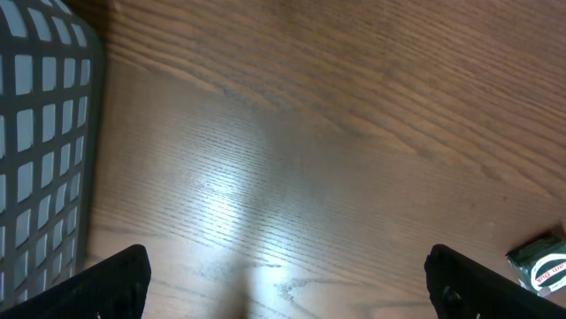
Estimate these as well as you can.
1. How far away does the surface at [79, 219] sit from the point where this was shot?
~298 mm.
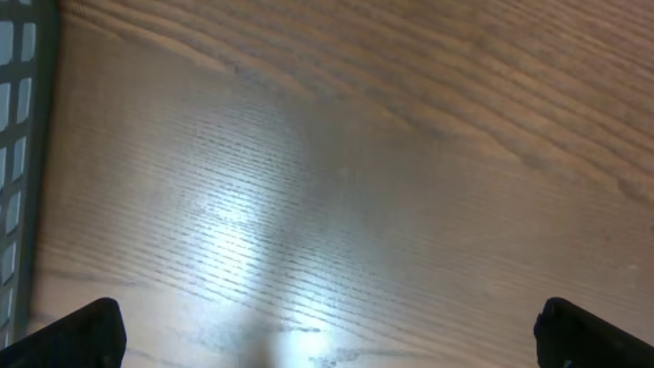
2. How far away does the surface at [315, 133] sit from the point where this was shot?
~311 mm.
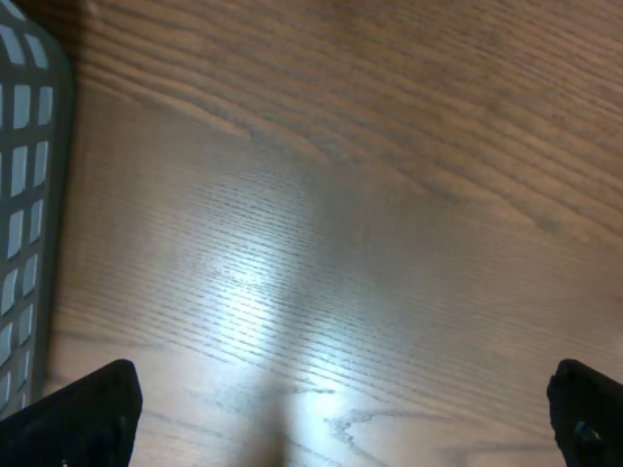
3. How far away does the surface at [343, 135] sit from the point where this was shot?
~292 mm.
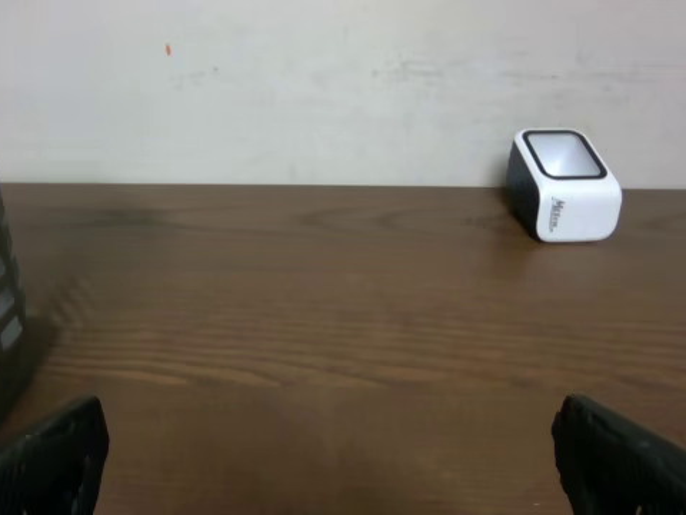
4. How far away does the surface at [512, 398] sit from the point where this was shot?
~319 mm.
